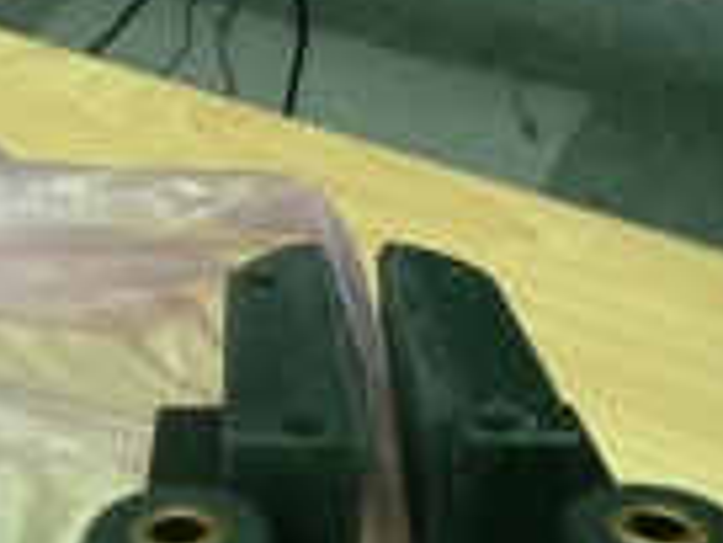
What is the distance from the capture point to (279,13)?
154.9 cm

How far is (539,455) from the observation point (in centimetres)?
7.6

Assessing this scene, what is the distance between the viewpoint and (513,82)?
1445 mm

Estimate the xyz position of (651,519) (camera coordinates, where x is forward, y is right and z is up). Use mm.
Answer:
(72, 17, -15)

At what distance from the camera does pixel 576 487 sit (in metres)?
0.08

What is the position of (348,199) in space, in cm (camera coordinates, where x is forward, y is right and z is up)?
(40.3, -0.6, 2.5)

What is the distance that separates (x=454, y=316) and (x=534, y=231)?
0.990 feet

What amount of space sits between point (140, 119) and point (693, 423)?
8.80 inches

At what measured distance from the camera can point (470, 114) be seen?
1.41m

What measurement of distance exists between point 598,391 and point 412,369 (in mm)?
266

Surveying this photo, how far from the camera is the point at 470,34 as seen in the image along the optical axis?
1.51 meters

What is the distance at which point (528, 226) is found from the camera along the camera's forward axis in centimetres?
39.2

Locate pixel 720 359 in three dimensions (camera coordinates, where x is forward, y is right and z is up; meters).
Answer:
(0.354, 0.105, -0.026)

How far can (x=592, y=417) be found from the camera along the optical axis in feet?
1.12

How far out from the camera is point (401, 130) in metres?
1.40
